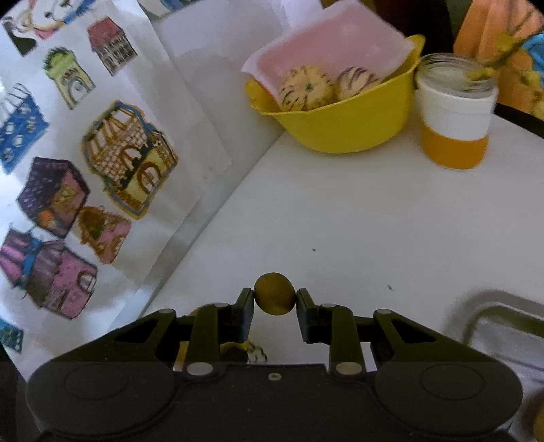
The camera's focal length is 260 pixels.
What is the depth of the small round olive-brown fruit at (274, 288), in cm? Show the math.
Physical span ≈ 2.5 cm
Edge pixels: (274, 272), (274, 315)
Span in pixels = 315 - 272 = 43 px
Distance = focal length * physical span / span in pixels = 260 * 2.5 / 43 = 15.1 cm
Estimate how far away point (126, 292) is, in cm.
23.5
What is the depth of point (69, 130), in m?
0.151
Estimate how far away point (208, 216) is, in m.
0.314
